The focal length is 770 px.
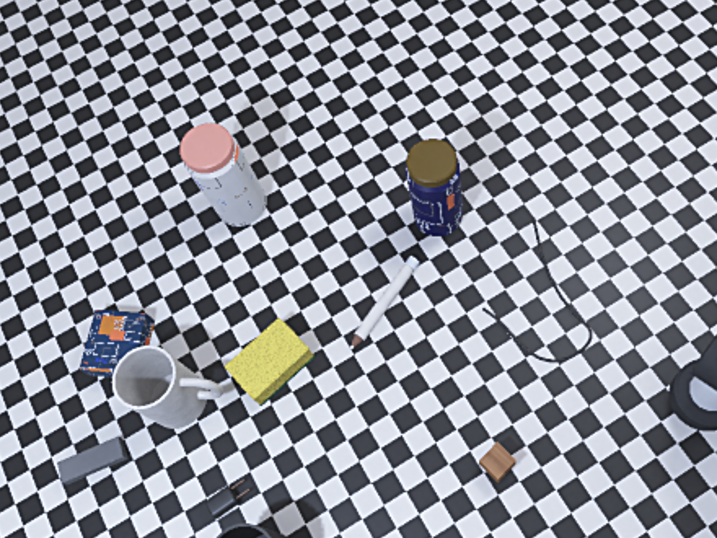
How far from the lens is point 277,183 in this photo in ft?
3.48

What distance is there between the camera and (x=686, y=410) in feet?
2.71

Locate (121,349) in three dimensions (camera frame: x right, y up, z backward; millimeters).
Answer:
(-290, -99, -965)

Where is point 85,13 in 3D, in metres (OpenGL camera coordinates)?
(-0.426, 0.399, -1.238)

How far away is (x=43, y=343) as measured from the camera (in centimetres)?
102.0

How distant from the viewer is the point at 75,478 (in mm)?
931

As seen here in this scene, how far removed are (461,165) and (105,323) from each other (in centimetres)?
50.2

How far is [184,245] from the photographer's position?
1.05 m

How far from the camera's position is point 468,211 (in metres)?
1.00

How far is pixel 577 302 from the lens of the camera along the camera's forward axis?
930 millimetres

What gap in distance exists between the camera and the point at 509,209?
99.3 centimetres

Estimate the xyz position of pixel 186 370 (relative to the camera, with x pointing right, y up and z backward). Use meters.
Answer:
(-0.199, -0.118, -0.907)

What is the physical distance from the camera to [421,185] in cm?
87.7

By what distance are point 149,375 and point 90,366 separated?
0.08 m
